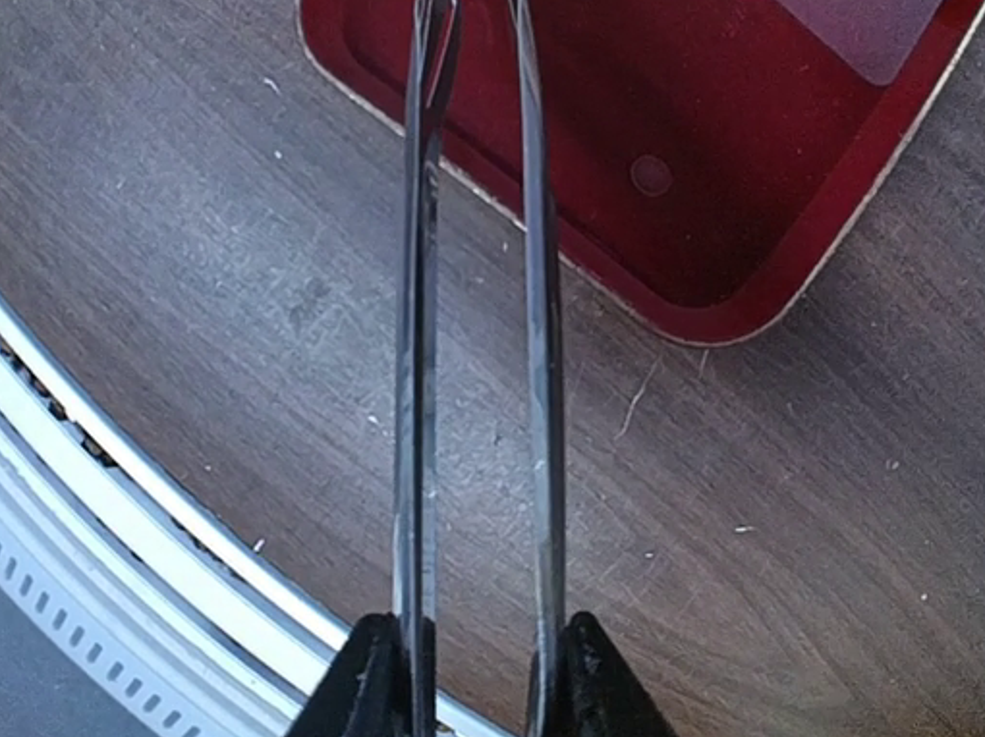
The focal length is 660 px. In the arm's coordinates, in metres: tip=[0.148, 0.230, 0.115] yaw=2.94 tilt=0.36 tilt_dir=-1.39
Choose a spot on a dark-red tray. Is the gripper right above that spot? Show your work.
Dark-red tray: at (731, 126)
Spot straight below the gripper: (524, 440)
Gap right in the image ≈ 0.062 m
Gap up in the image ≈ 0.094 m
Image right, in the arm's axes = (cos(yaw), sin(yaw)) = (cos(2.94), sin(2.94)) = (-0.980, 0.200)
Image up, in the arm's axes = (-sin(yaw), cos(yaw)) = (-0.200, -0.980)
Move = gap right · image right + gap up · image up = 0.062 · (-0.980, 0.200) + 0.094 · (-0.200, -0.980) = (-0.080, -0.080) m
Target = tip + move = (0.148, 0.230) + (-0.080, -0.080) = (0.068, 0.150) m
Length of the move = √((-0.080)² + (-0.080)²) = 0.113 m
Lined up (within 0.02 m)? 0.113 ≥ 0.02, so no
